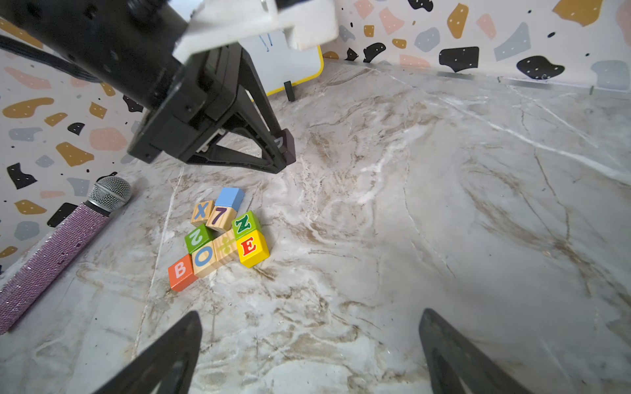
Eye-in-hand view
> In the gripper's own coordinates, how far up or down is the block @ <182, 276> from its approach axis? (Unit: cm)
10.8 down
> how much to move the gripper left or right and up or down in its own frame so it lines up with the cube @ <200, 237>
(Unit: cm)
14.3 left; 8.3 down
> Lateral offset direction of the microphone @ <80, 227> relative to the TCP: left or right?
left
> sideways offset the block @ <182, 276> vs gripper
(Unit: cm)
15.2 left
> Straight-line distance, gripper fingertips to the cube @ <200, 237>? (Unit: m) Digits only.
0.235
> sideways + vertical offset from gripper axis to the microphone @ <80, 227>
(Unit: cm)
35.7 left; 10.5 down
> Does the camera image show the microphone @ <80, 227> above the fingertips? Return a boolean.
True
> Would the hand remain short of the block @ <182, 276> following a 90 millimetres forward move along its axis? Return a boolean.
True
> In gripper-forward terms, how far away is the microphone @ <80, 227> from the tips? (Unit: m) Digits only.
0.217
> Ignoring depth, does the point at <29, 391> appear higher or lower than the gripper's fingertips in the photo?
Lower
